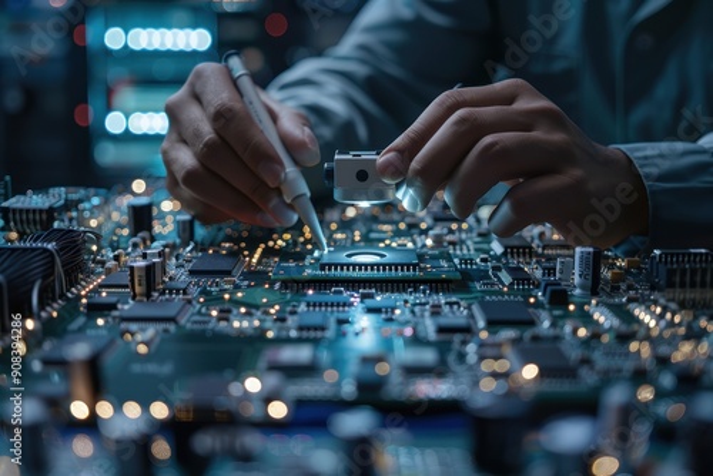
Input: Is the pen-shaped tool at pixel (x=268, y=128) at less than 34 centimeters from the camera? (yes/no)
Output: No
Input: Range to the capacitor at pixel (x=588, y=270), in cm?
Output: 59.8 centimeters
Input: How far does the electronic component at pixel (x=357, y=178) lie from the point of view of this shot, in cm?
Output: 63.5 centimeters
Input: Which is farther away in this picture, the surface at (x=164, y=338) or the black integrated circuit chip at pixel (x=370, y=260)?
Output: The black integrated circuit chip at pixel (x=370, y=260)
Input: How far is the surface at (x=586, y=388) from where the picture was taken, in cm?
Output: 48.6 centimeters
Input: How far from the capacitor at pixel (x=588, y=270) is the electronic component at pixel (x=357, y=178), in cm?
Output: 12.9 centimeters
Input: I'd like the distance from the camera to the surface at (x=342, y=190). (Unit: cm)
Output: 63.5 centimeters
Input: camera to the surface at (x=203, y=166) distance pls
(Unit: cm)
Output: 71.7 centimeters
